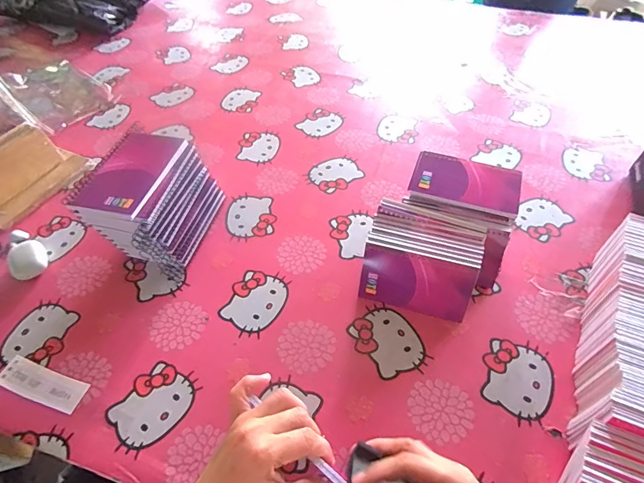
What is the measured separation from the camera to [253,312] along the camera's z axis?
0.463 meters

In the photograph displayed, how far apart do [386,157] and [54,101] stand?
0.681 m

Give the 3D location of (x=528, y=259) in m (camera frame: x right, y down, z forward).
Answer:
(0.280, 0.024, 0.478)

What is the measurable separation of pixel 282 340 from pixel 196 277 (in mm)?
150

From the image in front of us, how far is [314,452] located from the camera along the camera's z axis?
11.29 inches

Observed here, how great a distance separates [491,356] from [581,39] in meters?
0.855

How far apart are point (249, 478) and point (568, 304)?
0.406m

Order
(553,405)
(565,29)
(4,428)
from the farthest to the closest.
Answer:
(565,29) > (4,428) > (553,405)

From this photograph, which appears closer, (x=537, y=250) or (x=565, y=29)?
(x=537, y=250)

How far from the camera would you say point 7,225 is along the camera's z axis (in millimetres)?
569

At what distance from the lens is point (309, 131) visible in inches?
26.31

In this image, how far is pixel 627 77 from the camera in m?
0.736

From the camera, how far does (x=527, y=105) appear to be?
68.1cm

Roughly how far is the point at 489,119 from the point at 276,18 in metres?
0.627

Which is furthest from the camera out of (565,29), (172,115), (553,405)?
(565,29)

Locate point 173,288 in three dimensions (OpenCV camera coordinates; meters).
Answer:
(-0.192, 0.061, 0.492)

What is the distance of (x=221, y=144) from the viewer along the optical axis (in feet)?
2.155

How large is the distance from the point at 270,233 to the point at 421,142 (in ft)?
1.027

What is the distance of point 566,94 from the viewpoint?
696 mm

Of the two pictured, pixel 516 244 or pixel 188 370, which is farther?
pixel 516 244

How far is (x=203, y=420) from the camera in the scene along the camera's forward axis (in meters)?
0.394

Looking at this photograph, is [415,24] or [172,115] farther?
[415,24]

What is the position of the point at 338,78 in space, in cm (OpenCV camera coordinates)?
(3.6, -34.4, 77.0)
